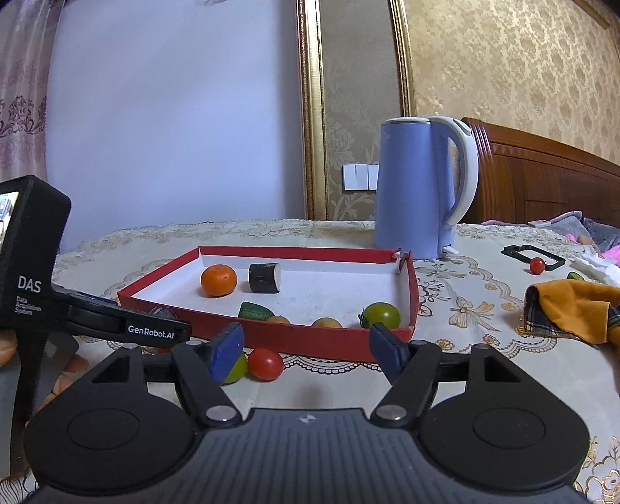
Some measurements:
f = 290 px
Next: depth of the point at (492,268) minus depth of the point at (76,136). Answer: about -52.1 centimetres
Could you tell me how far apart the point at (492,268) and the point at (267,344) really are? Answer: about 36.3 centimetres
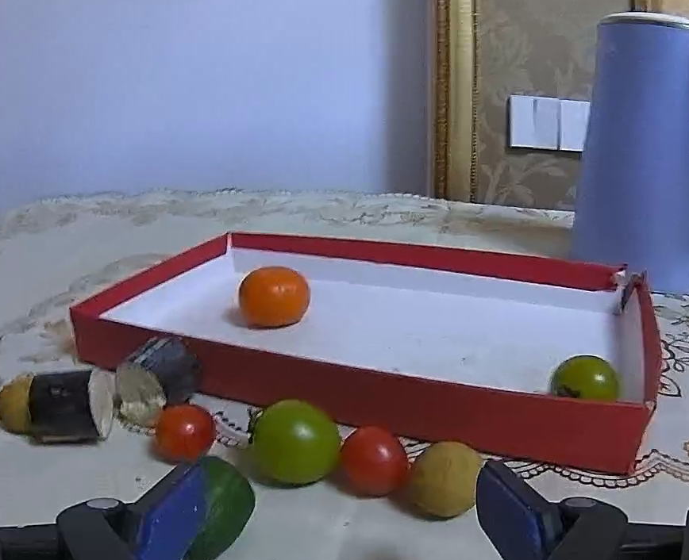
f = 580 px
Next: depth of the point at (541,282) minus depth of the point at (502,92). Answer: about -55.3 centimetres
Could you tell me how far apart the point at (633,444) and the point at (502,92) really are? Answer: about 84.4 centimetres
